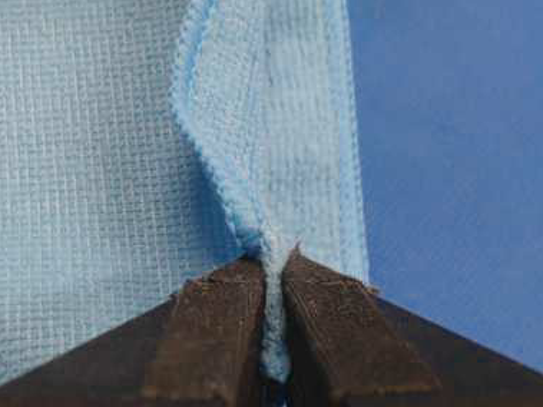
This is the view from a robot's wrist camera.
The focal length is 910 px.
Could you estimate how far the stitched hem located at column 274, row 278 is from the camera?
6 inches.
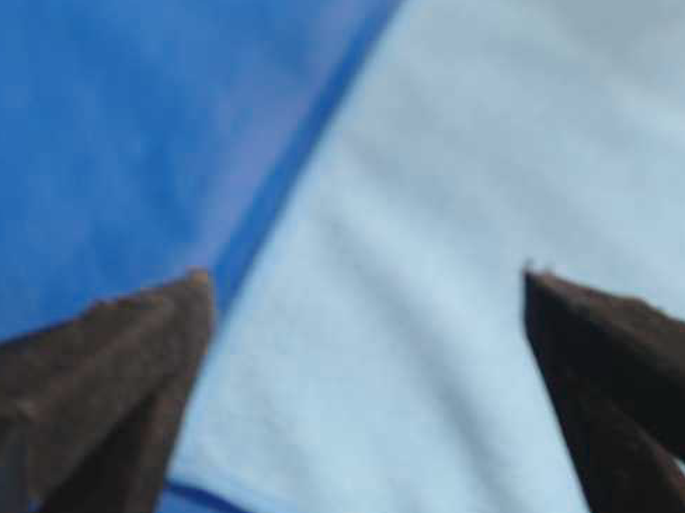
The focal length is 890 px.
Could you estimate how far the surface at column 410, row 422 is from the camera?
10 inches.
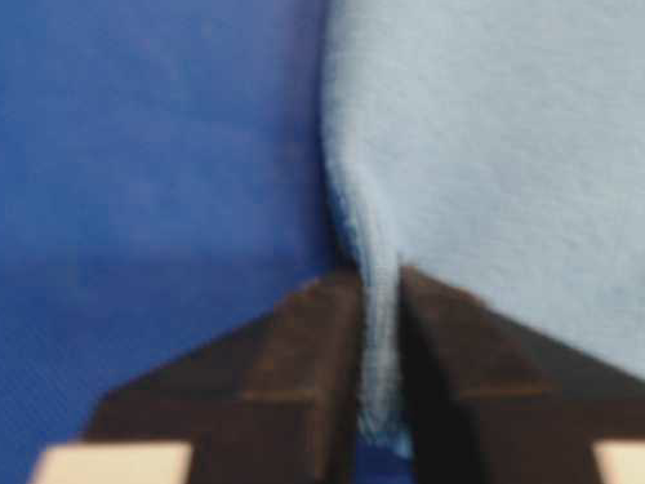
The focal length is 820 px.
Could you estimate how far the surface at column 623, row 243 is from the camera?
7 inches.
